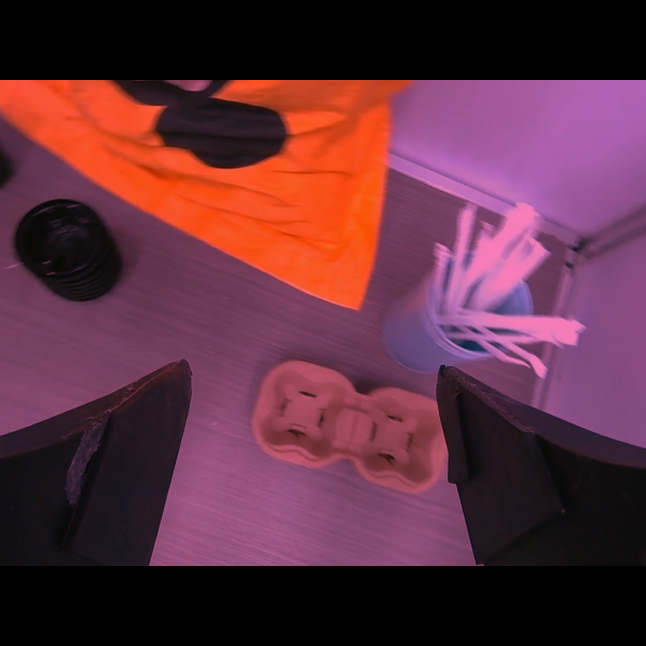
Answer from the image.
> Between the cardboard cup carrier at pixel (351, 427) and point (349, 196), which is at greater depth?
point (349, 196)
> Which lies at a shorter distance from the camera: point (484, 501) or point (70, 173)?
point (484, 501)
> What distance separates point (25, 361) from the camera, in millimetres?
480
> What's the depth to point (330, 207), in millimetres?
515
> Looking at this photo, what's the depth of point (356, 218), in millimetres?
551
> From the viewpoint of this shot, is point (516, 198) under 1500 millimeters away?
yes
